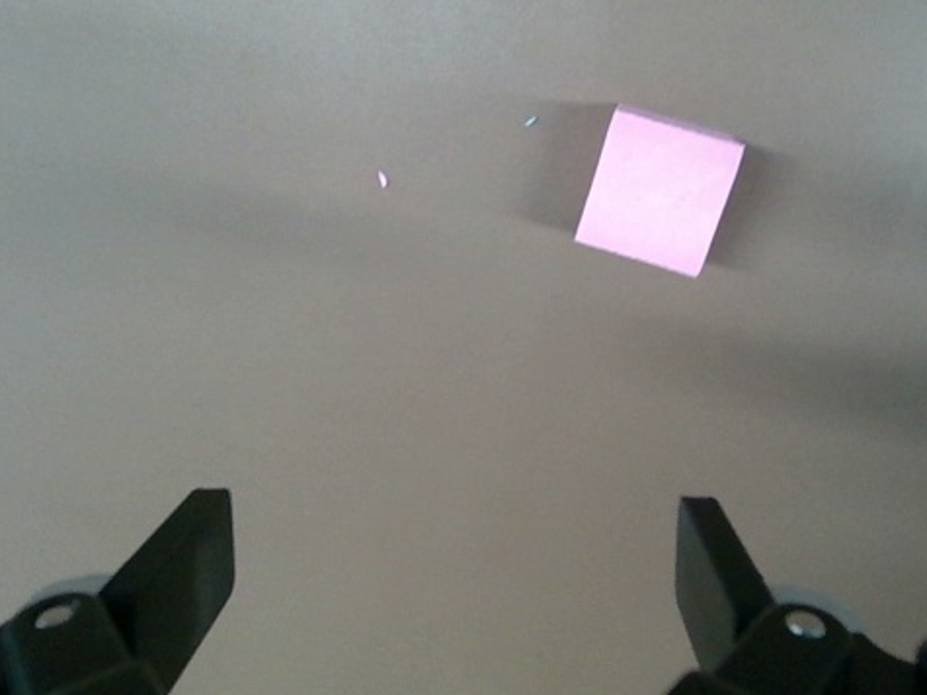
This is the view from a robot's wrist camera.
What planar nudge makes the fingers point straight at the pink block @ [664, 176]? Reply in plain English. Needs 8.2 cm right and 7.9 cm up to point at the pink block @ [664, 176].
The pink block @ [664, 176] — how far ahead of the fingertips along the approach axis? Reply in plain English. 18.5 cm or so.
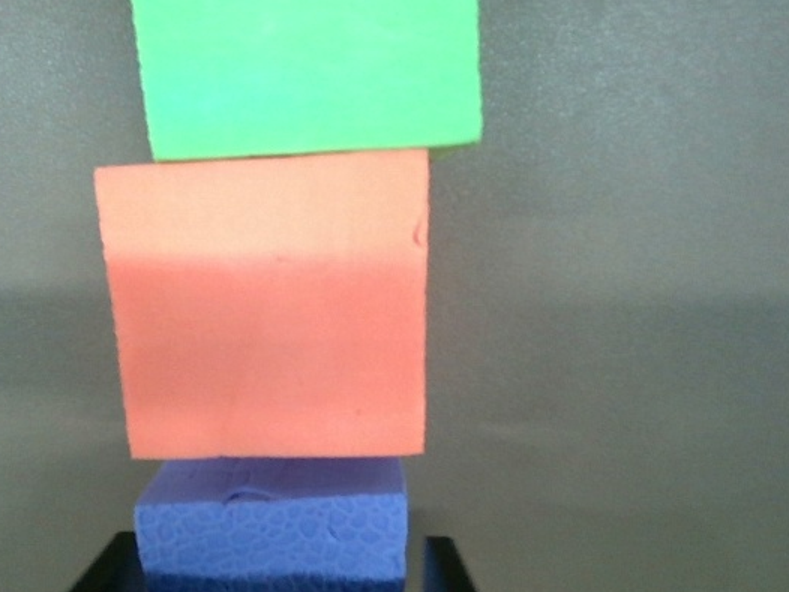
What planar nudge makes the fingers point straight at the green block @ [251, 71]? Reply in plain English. Needs 0.1 cm left and 11.5 cm up to point at the green block @ [251, 71].
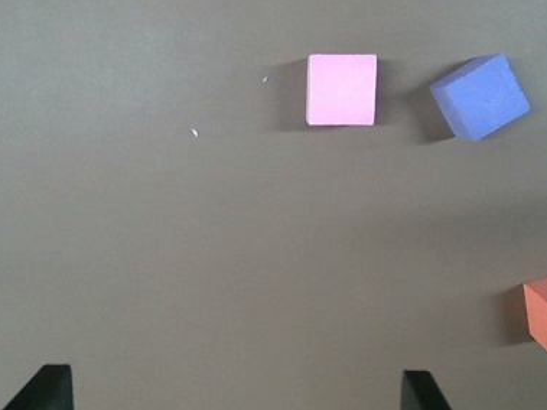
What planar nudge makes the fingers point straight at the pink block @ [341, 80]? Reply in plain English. Needs 7.1 cm right and 12.8 cm up to point at the pink block @ [341, 80].
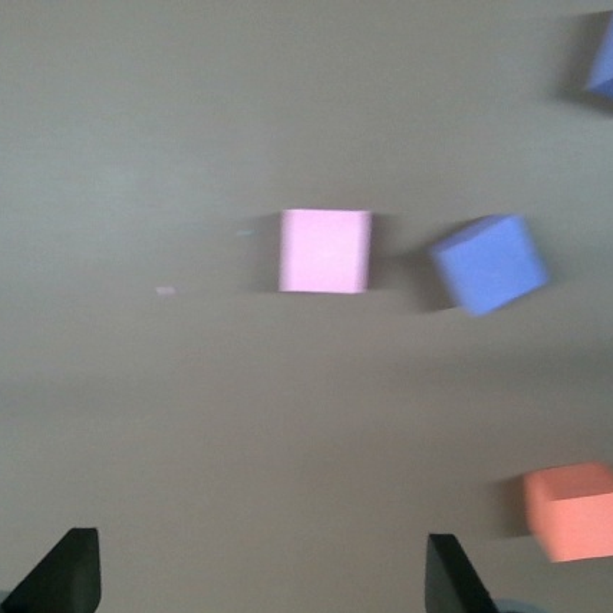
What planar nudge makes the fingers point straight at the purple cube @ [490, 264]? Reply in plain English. Needs 15.6 cm right and 10.5 cm up to point at the purple cube @ [490, 264].
